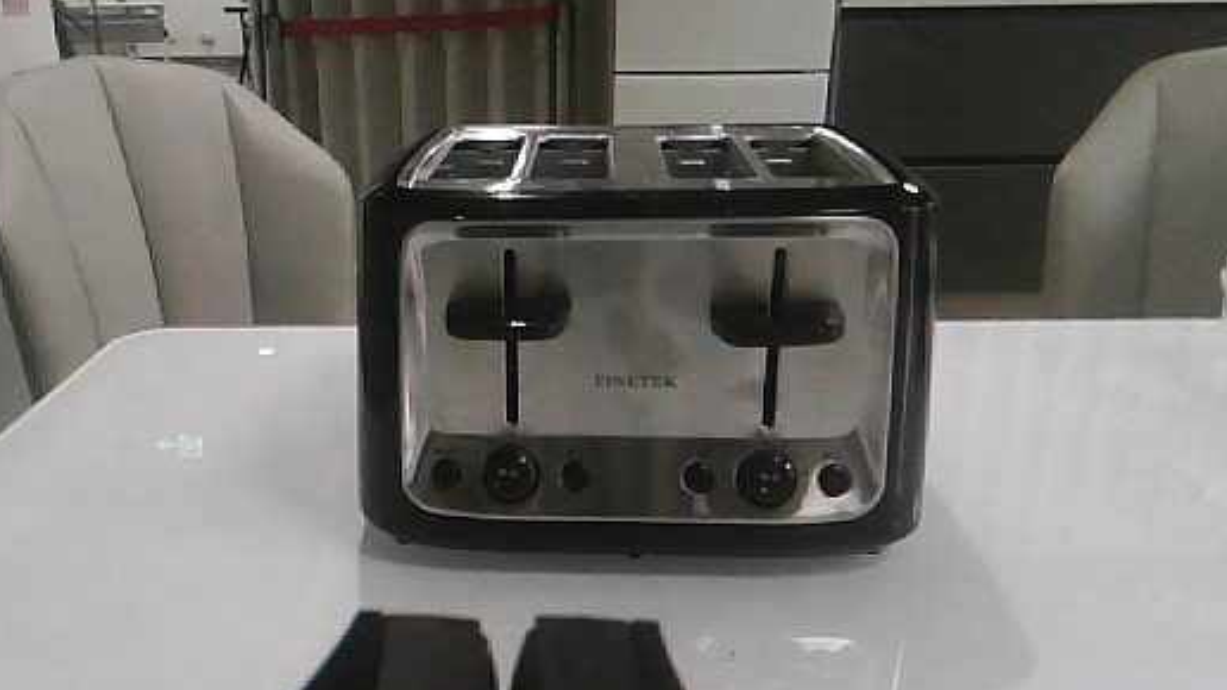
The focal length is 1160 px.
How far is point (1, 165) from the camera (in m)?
1.345
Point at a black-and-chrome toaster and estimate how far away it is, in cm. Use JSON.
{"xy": [645, 339], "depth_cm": 51.2}
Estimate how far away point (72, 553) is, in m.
0.576
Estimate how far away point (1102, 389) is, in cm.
76.8
